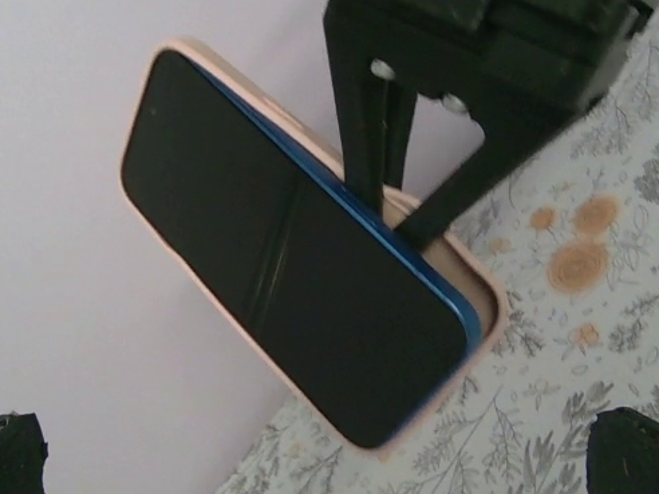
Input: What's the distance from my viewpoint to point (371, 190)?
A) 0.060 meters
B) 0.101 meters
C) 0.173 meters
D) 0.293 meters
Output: C
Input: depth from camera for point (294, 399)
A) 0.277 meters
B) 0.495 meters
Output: B
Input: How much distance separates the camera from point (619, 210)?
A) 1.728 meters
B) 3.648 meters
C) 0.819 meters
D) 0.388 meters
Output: D
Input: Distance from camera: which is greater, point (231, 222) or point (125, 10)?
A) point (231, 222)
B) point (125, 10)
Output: B
